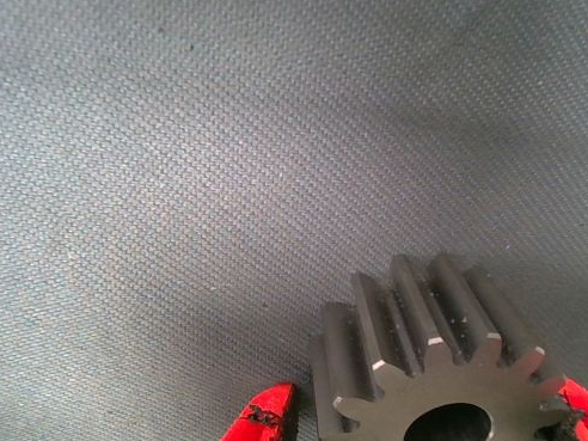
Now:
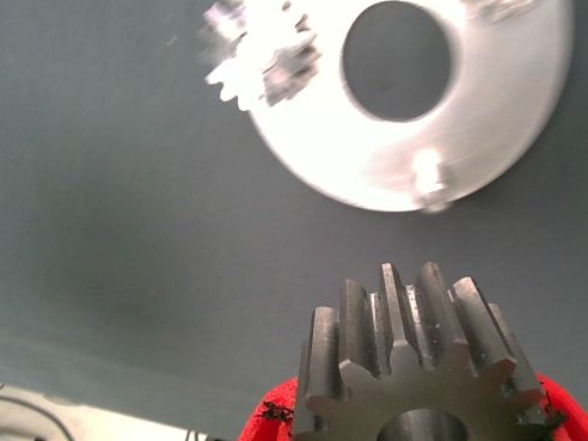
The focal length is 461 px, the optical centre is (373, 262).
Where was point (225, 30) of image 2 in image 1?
out of view
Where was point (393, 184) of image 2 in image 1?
out of view
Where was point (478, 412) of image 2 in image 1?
on the gripper
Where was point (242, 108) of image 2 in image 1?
out of view
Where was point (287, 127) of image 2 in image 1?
out of view
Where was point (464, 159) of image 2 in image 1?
out of view
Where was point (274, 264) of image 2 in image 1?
out of view
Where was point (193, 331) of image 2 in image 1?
out of view
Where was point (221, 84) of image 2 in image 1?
out of view
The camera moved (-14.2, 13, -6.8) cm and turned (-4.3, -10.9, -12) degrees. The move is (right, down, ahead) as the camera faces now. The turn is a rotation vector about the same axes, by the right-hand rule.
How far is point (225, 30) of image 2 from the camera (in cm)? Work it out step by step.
Match in image 1: out of view, so can't triangulate
Depth by eye ≈ 19.1 cm
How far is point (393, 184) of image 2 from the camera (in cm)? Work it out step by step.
Match in image 1: out of view, so can't triangulate
Depth by eye ≈ 22.1 cm
